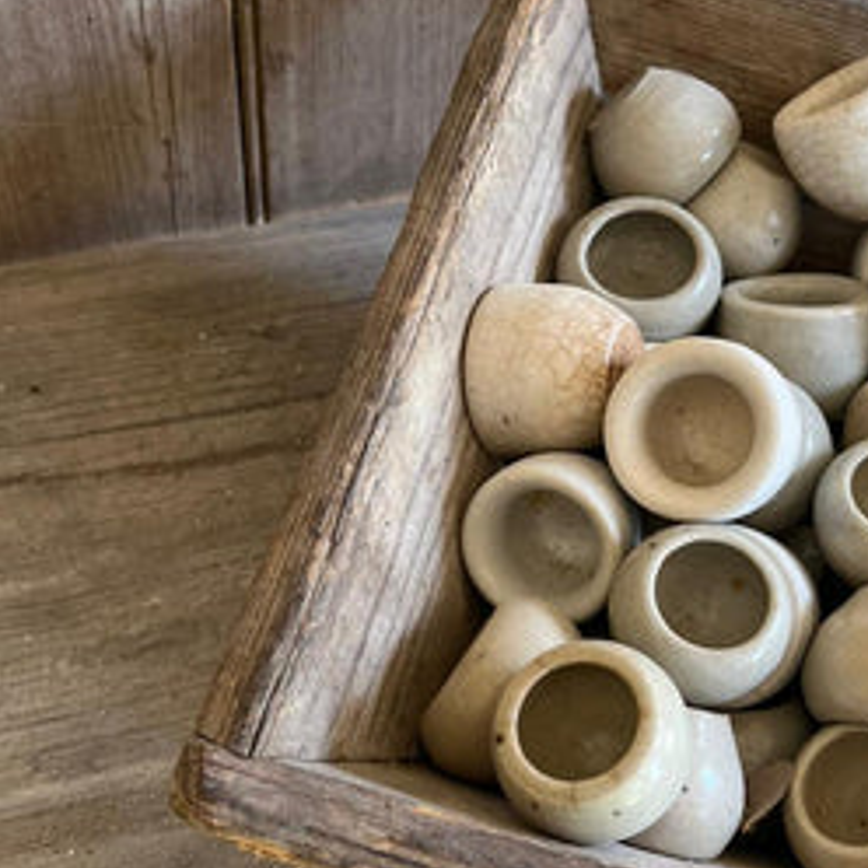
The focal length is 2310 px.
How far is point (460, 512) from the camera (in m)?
0.541
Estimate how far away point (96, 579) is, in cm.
59.3
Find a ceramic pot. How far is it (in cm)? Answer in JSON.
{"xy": [715, 435], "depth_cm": 54.5}
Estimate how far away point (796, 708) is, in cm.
53.9
